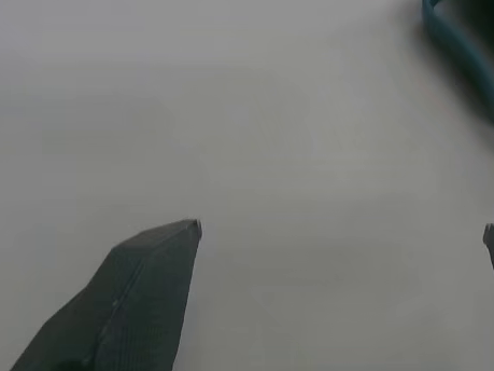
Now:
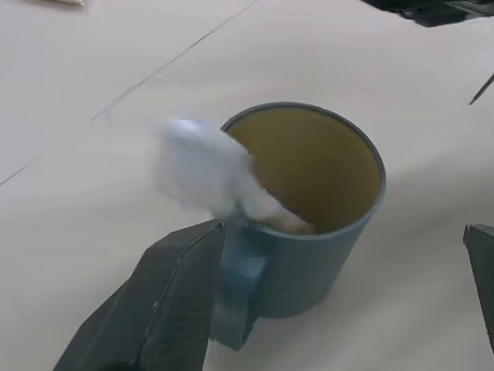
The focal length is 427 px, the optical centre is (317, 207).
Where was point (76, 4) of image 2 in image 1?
out of view
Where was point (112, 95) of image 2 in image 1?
out of view
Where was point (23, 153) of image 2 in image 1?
out of view
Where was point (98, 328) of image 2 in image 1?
on the gripper
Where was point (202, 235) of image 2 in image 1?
on the gripper
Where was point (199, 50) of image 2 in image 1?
out of view
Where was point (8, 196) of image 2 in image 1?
out of view
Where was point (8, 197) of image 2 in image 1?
out of view
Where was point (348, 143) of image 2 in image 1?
out of view
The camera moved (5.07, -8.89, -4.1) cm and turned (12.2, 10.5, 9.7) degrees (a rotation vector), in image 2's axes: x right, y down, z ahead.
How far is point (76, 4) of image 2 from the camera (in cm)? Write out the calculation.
Same point in image 1: out of view, so can't triangulate
Depth by eye ≈ 38.7 cm
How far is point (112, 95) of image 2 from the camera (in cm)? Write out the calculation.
Same point in image 1: out of view, so can't triangulate
Depth by eye ≈ 32.9 cm
